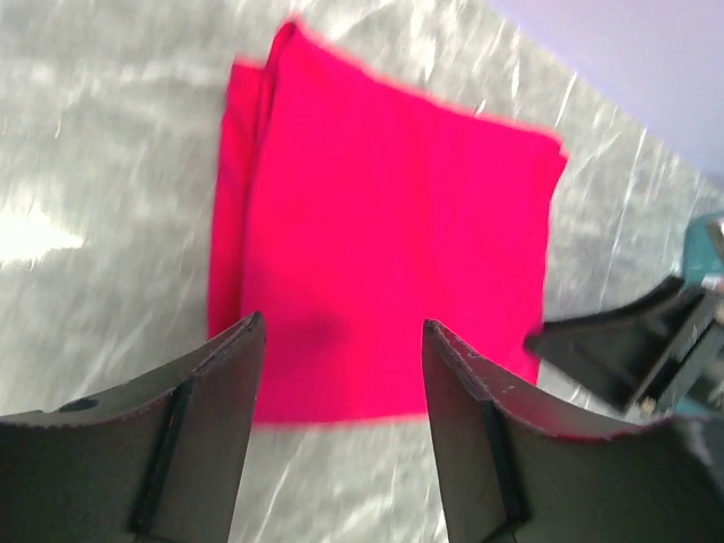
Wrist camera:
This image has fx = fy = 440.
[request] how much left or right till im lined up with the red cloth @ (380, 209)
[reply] Right 0.7 inches.
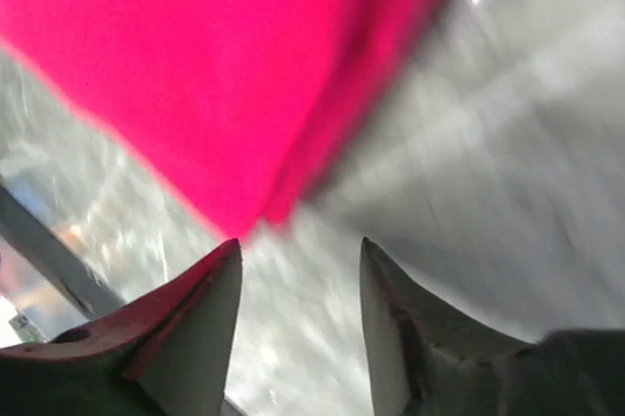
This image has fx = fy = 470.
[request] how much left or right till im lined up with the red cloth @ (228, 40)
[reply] Left 0.7 inches.
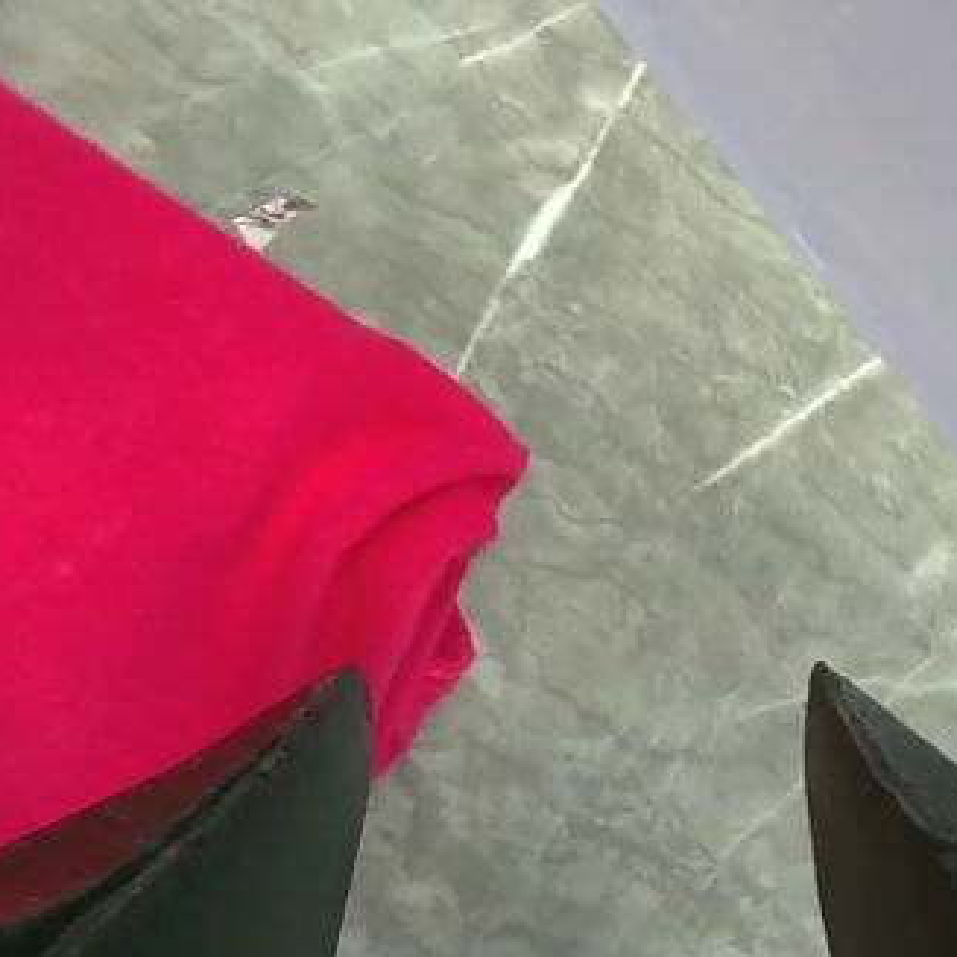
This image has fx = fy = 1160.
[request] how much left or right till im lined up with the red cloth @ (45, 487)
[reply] Left 3.0 inches.
